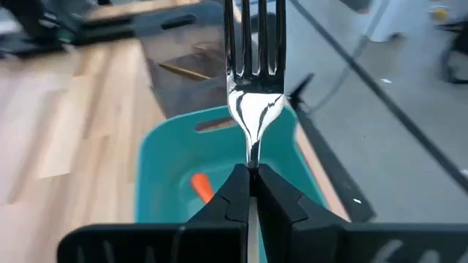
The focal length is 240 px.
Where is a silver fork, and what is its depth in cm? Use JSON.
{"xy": [256, 88], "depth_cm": 10.0}
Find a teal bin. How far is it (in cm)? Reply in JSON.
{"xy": [183, 152], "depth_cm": 24.9}
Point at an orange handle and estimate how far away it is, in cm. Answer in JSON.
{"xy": [200, 181], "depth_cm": 26.0}
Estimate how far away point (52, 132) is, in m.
0.333
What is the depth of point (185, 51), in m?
0.434
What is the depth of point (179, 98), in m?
0.260
